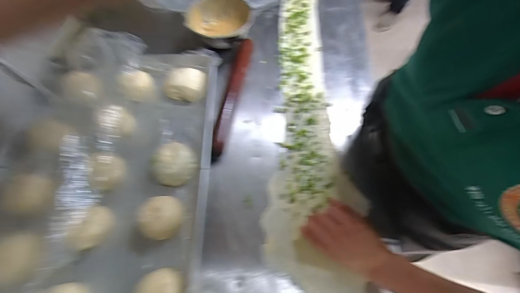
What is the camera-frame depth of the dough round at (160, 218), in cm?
44.9
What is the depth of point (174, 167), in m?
0.473
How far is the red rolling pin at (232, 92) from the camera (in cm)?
60.2
